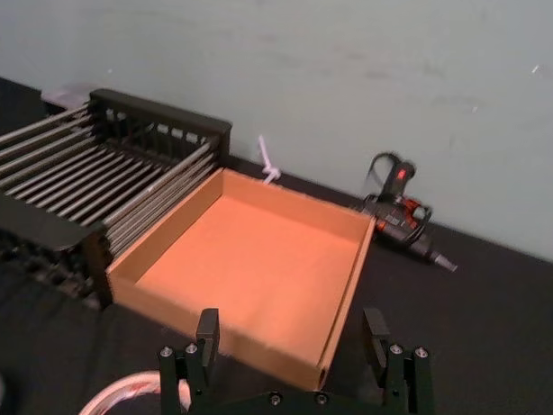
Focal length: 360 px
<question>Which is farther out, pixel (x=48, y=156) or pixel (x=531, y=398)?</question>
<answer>Pixel (x=48, y=156)</answer>
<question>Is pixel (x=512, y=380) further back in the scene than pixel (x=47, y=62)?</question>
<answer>No</answer>
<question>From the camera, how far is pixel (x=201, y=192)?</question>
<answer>0.414 m</answer>
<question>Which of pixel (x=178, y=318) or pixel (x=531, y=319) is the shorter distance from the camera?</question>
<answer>Pixel (x=178, y=318)</answer>
